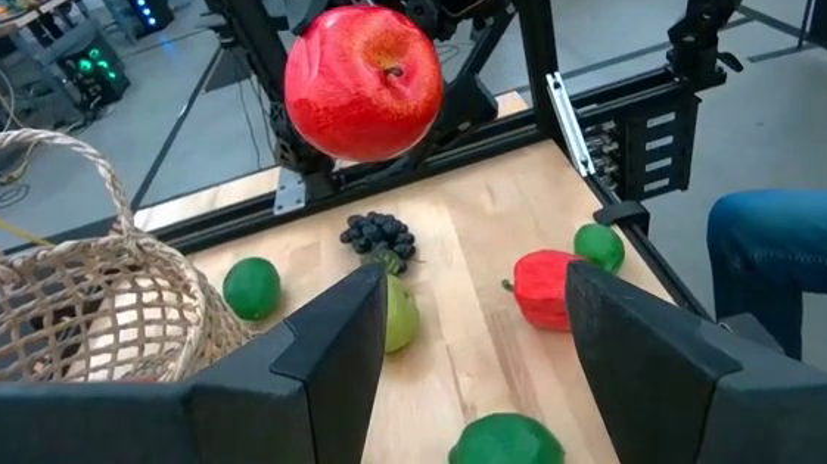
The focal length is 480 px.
Question: To grasp the apple, what opening width is needed (centimetres)?
Answer: 7.8

